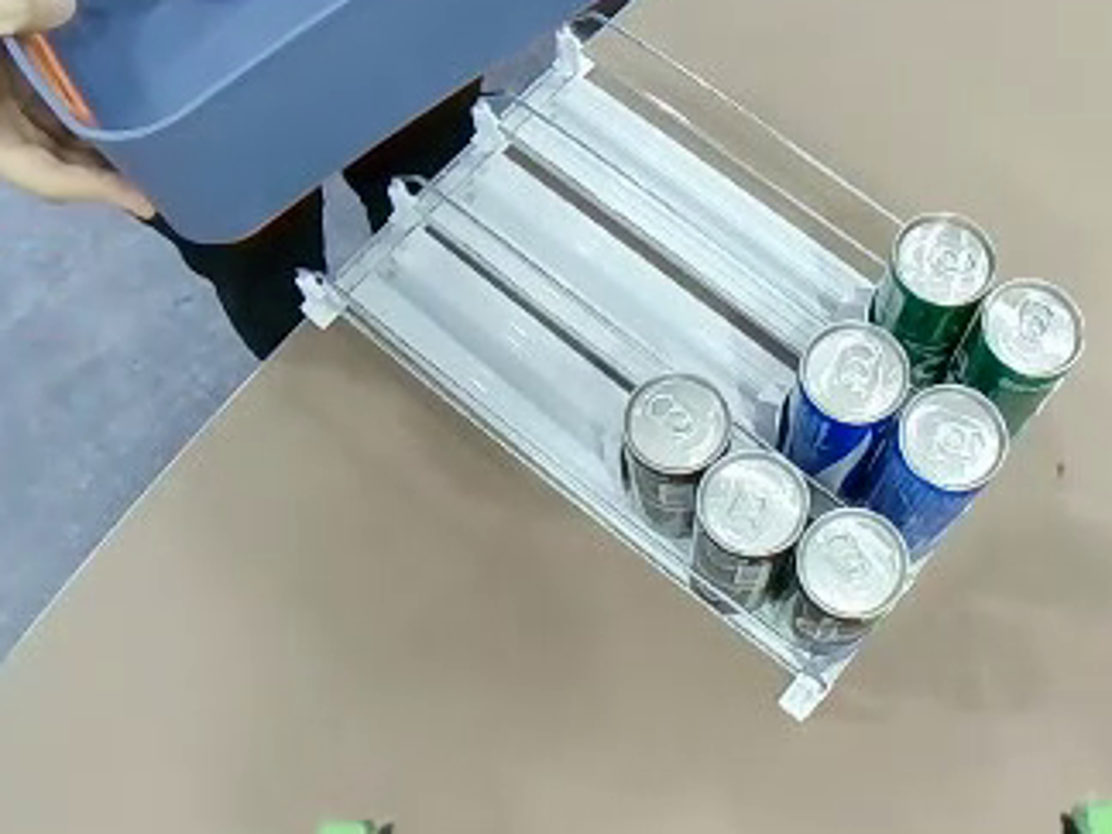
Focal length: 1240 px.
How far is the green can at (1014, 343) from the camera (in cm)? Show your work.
Actual size: about 4.8 cm
Edges: (980, 316), (1058, 378)
Size in pixels = sqrt((1058 - 980)^2 + (378 - 316)^2) = 100 px
Distance from the camera = focal length * actual size / size in pixels = 1240 * 4.8 / 100 = 59.5 cm
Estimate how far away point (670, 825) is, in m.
0.635
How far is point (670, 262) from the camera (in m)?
0.734
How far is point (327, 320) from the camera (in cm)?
70.6
